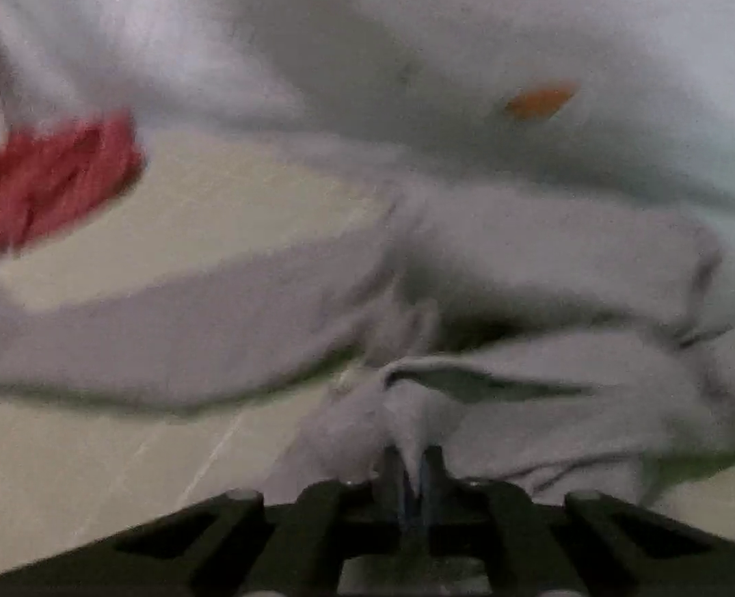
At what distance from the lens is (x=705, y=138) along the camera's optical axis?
0.33 meters

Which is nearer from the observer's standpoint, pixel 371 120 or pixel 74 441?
pixel 74 441

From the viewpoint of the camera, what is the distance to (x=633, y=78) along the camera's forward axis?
33.2cm

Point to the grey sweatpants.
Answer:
(474, 405)

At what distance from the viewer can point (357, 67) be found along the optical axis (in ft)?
1.47

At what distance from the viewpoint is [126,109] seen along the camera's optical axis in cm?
58.8

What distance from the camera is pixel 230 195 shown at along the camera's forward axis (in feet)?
1.62

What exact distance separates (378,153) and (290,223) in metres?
0.13

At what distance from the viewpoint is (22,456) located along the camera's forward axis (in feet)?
0.79

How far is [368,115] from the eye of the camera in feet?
1.58

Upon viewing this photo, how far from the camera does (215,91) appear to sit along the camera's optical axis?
53.8 centimetres

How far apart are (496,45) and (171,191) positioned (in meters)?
0.35

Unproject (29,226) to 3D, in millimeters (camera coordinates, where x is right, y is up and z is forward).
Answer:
(-351, 78, 440)

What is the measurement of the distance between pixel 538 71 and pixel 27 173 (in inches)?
20.94

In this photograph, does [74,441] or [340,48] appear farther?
[340,48]

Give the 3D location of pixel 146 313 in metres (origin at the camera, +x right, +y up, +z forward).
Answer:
(-0.161, -0.009, 0.346)

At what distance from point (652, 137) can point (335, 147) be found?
12.37 inches

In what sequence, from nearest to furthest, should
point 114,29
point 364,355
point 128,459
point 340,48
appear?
point 128,459
point 364,355
point 340,48
point 114,29
